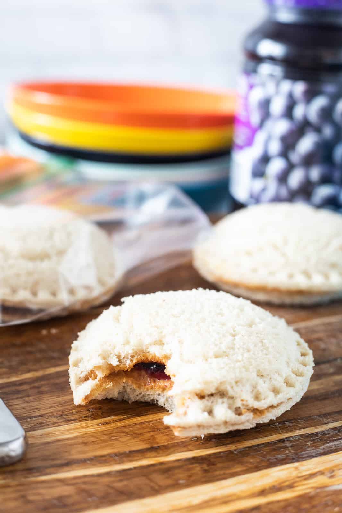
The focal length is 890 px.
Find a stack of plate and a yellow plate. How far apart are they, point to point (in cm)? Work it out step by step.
Stack of plate: at (129, 131), depth ≈ 71.6 cm
Yellow plate: at (118, 135), depth ≈ 71.6 cm
Gap across the image ≈ 1.0 cm
Depth gap = 71.6 - 71.6 = 0.0 cm
Distance = √(gap across the image² + depth gap²) = √(1.0² + 0.0²) = 1.0 cm
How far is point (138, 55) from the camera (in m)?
0.915
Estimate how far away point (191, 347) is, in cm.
49.2
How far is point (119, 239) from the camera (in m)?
0.672
